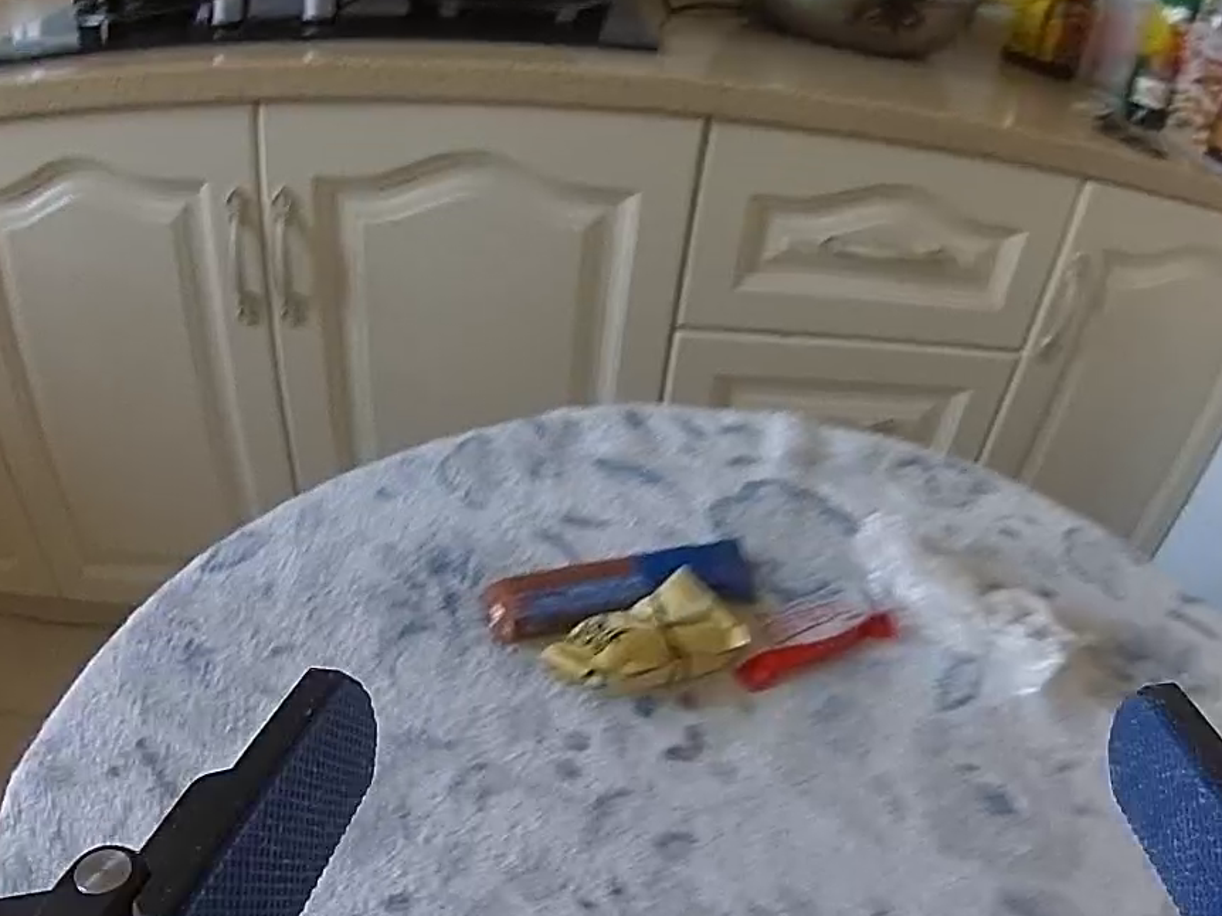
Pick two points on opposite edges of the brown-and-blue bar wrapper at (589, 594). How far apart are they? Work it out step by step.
Actual size ≈ 11.2 cm
Edge pixels: (487, 611), (753, 568)
Size in pixels = √((753 − 487)² + (611 − 568)²) = 269 px
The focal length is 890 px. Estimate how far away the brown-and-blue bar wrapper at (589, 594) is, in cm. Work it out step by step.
Distance = focal length × actual size ÷ size in pixels = 890 × 11.2 ÷ 269 = 37.1 cm
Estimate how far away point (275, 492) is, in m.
0.937
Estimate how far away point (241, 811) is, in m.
0.076
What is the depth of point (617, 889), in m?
0.256
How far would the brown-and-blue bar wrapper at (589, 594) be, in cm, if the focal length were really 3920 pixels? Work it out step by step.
Distance = focal length × actual size ÷ size in pixels = 3920 × 11.2 ÷ 269 = 163.2 cm
